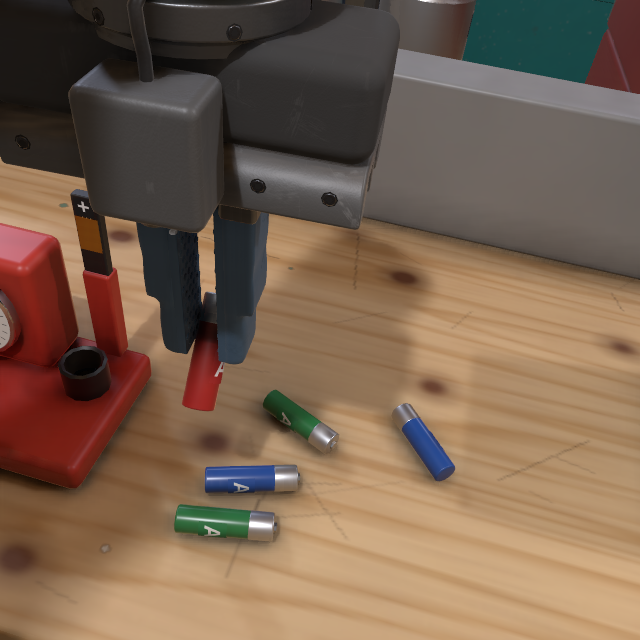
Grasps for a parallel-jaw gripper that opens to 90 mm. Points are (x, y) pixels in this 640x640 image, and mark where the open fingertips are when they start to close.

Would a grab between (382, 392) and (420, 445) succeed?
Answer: No

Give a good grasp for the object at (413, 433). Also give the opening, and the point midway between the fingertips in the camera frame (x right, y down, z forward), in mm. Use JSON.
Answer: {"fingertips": [[394, 455], [444, 435]], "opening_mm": 36, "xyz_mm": [59, 74, 362]}

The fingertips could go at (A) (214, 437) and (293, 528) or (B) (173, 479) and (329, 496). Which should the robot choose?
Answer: B

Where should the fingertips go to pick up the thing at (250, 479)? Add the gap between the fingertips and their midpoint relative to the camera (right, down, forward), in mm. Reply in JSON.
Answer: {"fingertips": [[175, 475], [328, 488]], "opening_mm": 83, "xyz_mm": [-37, 88, 332]}

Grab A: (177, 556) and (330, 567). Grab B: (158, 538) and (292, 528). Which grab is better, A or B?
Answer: B

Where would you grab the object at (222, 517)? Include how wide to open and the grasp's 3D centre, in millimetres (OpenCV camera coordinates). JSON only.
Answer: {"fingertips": [[151, 526], [300, 529]], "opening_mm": 75, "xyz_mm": [-47, 105, 311]}

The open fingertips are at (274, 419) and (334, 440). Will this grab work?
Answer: No

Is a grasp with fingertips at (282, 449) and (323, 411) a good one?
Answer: Yes

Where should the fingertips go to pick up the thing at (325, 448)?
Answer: [[278, 444], [318, 409]]

